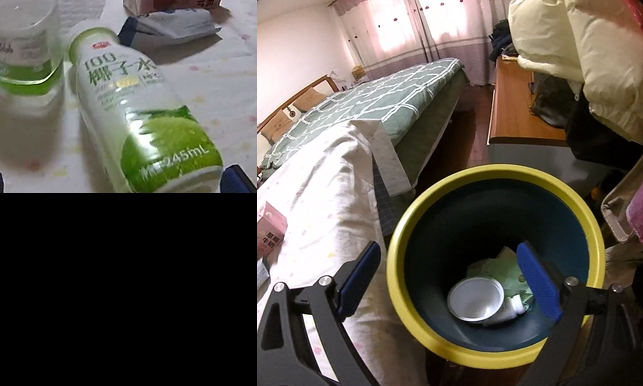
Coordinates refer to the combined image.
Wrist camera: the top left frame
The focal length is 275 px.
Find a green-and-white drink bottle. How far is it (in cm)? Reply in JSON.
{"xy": [142, 123], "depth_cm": 12.0}
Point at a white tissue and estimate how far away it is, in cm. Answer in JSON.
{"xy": [81, 2], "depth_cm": 23.6}
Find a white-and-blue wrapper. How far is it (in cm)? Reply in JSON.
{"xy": [169, 29], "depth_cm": 24.4}
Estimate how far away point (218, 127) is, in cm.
19.3
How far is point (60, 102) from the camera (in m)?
0.203
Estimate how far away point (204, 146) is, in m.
0.113
